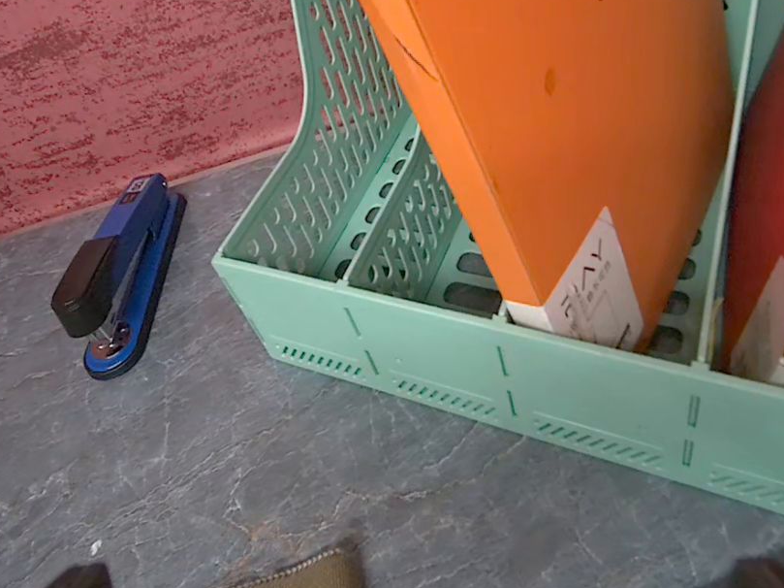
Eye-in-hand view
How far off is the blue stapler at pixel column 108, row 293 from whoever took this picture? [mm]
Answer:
425 mm from the camera.
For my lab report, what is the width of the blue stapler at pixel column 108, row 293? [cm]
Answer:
Just about 6.2 cm.
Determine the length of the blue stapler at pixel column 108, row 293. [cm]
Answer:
Maybe 13.6 cm.
